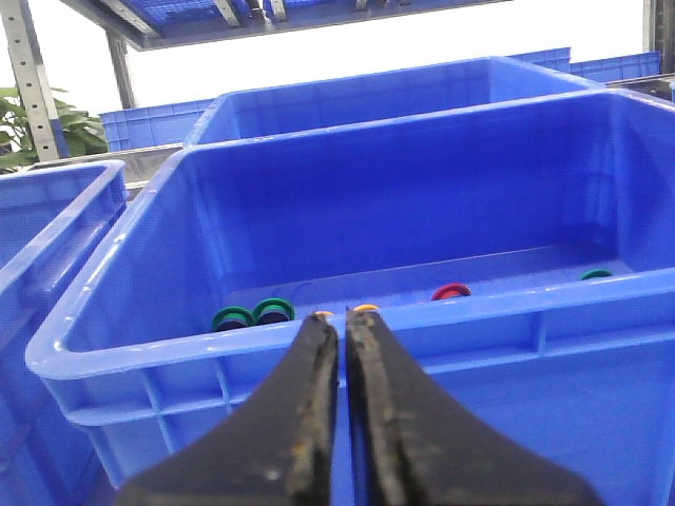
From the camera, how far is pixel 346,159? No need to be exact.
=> 50 cm
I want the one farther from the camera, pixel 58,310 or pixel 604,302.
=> pixel 58,310
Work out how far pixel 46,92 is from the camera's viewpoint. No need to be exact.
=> 127 cm
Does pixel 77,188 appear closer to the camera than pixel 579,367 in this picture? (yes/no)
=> no
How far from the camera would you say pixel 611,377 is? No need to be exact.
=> 24 cm
